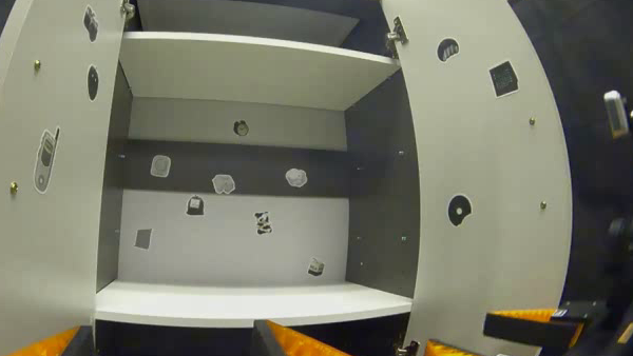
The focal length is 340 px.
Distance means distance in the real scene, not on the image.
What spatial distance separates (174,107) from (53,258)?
595 mm

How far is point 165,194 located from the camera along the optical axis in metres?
0.718

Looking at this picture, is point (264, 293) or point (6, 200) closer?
point (6, 200)

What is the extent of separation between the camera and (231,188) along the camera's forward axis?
78.7 centimetres

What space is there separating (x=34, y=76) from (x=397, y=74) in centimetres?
66.1

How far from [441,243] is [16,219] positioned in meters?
0.573

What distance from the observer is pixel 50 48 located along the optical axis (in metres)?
0.204

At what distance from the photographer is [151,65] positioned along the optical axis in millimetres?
603

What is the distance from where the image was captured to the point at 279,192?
834 millimetres

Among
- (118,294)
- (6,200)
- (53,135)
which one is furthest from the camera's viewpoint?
(118,294)

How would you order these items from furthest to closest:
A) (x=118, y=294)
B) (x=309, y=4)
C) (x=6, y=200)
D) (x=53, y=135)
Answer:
(x=309, y=4) > (x=118, y=294) > (x=53, y=135) > (x=6, y=200)

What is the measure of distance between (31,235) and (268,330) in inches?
8.39

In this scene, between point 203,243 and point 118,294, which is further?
point 203,243

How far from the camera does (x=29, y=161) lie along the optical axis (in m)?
0.190

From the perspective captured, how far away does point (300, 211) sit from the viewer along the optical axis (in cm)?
84.9

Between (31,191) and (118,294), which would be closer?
(31,191)

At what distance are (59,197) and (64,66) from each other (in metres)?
0.156

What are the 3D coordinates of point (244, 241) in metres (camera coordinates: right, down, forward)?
(-0.167, 0.174, 0.783)

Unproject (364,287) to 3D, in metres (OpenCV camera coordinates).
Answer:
(0.130, 0.279, 0.756)

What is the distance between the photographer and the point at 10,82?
0.481 ft

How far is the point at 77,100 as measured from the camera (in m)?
0.297

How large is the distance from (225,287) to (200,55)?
22.38 inches

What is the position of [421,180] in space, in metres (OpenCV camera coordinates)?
(0.199, 0.006, 0.609)
